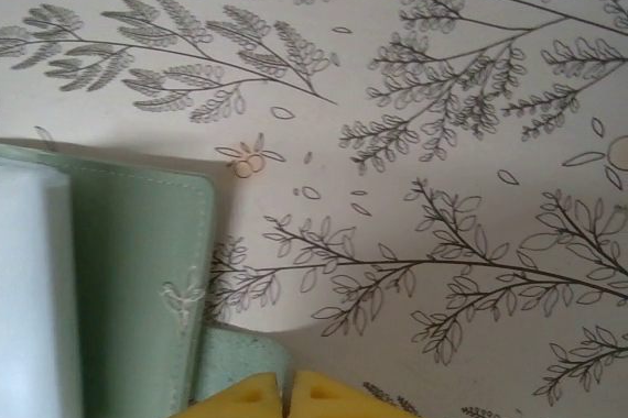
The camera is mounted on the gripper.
Does the extended centerline of the gripper come within 2 centimeters of the green folding wallet at (141, 219)? Write 1 for yes and 0 for no. -> 0
Let me know the depth of the green folding wallet at (141, 219). I need it in centimetres. Number only. -> 12
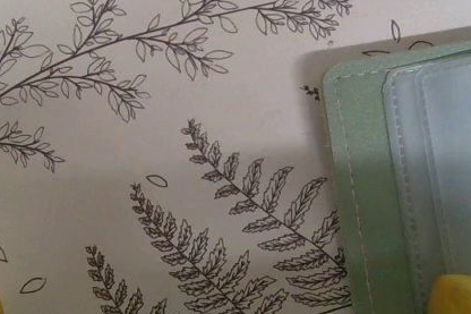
Does the extended centerline of the gripper come within 3 centimeters of the small sage-green folding wallet at (447, 141)? Write 1 for yes and 0 for no. -> 0
Let me know the depth of the small sage-green folding wallet at (447, 141). I need it in centimetres. Number only. -> 10
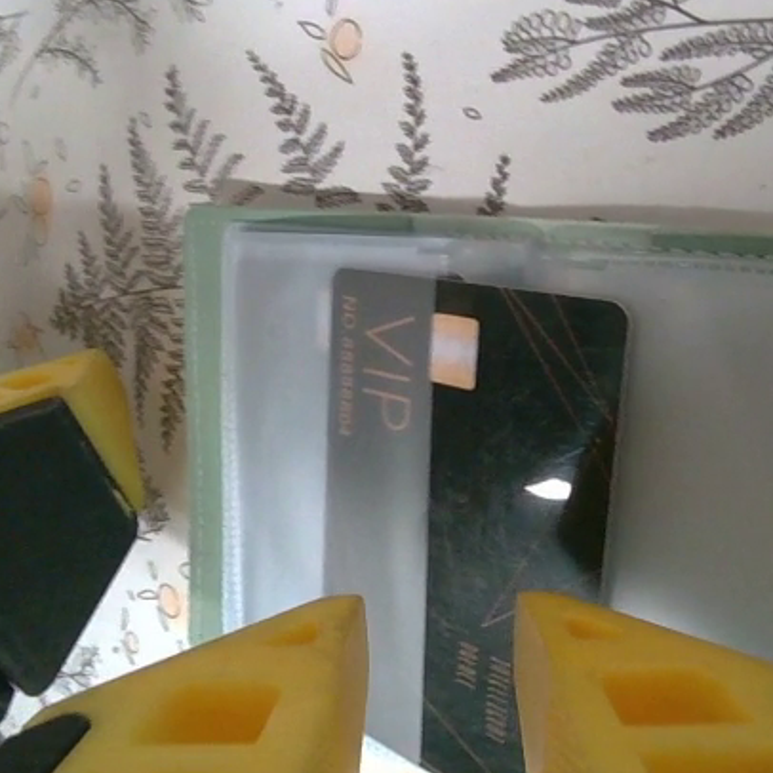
Does the extended centerline of the gripper come within 1 centimeter of the black vip credit card at (509, 372)? Write 1 for yes and 0 for no. -> 0
Let me know the depth of the black vip credit card at (509, 372). I need it in centimetres. Number only. -> 12
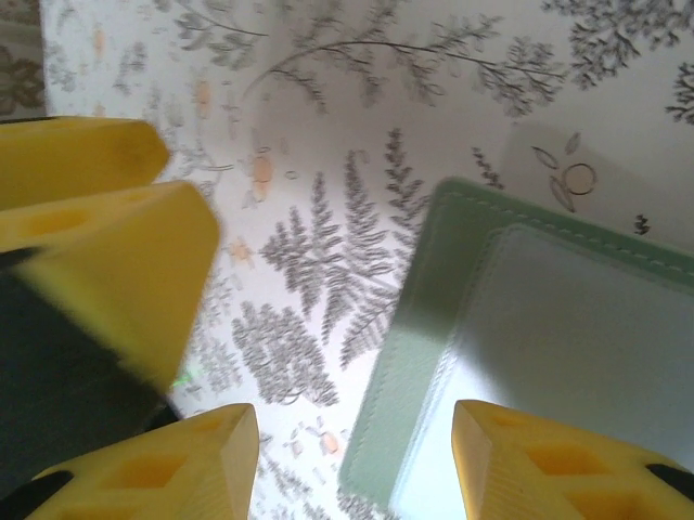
Let me know the depth of the small sage-green folding wallet at (538, 311). I need it in centimetres. Number only. -> 10
